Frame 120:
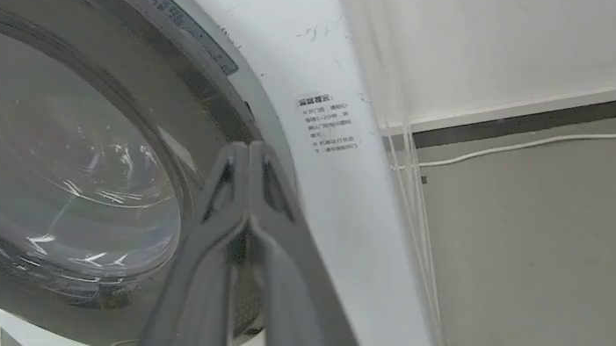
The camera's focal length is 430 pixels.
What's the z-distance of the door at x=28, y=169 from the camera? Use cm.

It's about 43.3 centimeters away.

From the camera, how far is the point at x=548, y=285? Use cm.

The depth is 69.1 centimeters.

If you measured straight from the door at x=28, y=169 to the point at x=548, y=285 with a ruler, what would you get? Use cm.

roughly 71.2 centimeters

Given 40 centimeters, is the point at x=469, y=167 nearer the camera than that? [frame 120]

nope

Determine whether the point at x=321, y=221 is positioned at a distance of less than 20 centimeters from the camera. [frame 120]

nope

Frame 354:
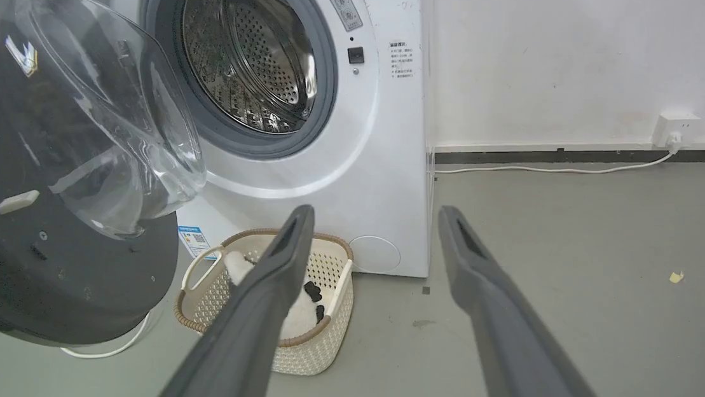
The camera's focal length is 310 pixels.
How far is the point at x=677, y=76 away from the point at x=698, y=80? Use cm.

Just about 5.6 centimeters.

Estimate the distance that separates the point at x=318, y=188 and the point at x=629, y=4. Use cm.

Around 89.3 centimeters, point to point.

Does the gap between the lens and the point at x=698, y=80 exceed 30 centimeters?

yep

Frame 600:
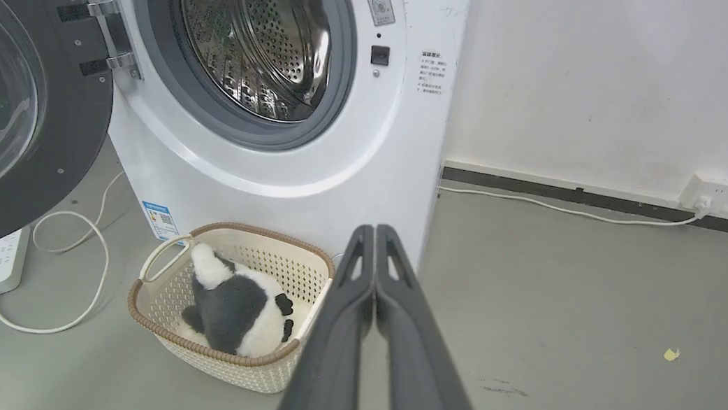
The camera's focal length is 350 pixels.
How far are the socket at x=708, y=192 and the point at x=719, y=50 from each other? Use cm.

Around 35.6 centimeters, point to point.

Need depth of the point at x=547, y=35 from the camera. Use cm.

It's about 81.1 centimeters away.

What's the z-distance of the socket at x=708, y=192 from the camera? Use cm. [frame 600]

I'd estimate 85.7 centimeters.

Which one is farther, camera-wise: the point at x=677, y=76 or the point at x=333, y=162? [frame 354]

My answer is the point at x=677, y=76.

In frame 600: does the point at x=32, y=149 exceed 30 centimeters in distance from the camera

yep

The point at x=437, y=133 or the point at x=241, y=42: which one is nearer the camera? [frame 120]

Pretty sure it's the point at x=241, y=42.

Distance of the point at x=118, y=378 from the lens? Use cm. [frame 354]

Approximately 62.7 centimeters.

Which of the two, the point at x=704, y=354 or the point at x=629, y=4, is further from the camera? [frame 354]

I'd go with the point at x=629, y=4.

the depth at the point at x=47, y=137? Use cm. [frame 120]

40.1 centimeters or so.

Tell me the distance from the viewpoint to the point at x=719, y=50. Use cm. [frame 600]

The camera is 71.7 centimeters from the point at x=719, y=50.

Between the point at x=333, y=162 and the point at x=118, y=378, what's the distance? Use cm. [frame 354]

The distance is about 60.8 centimeters.

